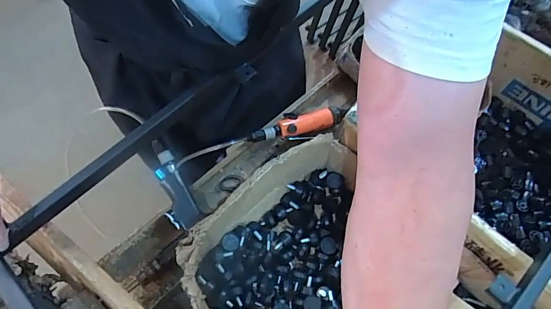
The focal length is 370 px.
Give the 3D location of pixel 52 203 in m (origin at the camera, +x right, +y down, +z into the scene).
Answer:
(-0.281, 0.062, 0.470)

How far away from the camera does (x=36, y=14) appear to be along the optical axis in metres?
1.73

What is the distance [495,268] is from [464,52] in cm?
38.1

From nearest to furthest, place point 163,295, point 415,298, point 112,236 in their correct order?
point 415,298 < point 163,295 < point 112,236

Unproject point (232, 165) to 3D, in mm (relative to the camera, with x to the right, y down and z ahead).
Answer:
(-88, 24, 769)

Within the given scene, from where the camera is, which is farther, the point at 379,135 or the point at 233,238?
the point at 233,238

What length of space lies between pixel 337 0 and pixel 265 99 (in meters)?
0.24

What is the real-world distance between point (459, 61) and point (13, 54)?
193.6 cm

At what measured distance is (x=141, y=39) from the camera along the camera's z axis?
41.9cm

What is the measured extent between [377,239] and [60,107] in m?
1.70

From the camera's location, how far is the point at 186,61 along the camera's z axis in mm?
484

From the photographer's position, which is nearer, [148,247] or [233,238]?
[233,238]

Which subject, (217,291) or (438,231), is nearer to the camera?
(438,231)

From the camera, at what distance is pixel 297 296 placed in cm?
60.1

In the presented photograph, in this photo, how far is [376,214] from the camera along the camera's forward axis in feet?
1.04

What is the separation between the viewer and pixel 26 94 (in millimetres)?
1619

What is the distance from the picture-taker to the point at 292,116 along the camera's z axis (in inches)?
30.37

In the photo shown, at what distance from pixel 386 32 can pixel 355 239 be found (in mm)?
176

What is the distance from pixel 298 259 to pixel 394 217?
0.35m

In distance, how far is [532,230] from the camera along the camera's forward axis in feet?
2.05

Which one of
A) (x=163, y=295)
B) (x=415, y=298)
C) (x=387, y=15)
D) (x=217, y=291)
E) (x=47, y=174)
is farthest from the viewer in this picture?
(x=47, y=174)

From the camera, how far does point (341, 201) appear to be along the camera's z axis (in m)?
0.69

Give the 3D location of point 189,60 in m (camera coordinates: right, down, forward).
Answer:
(-0.110, -0.120, 0.477)
